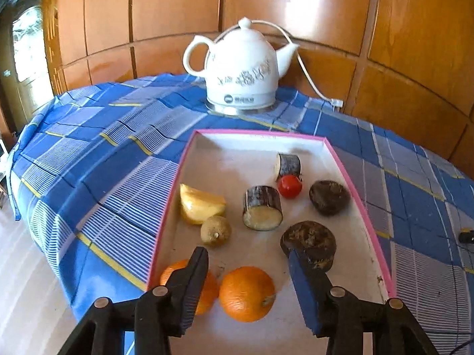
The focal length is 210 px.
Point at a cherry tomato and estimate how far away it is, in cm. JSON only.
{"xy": [289, 185], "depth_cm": 21.4}
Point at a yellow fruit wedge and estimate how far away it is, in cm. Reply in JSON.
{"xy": [198, 205], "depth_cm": 17.9}
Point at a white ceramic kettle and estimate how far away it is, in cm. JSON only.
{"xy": [242, 71], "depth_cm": 31.6}
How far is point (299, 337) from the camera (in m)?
0.128
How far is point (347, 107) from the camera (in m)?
0.471
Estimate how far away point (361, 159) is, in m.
0.309
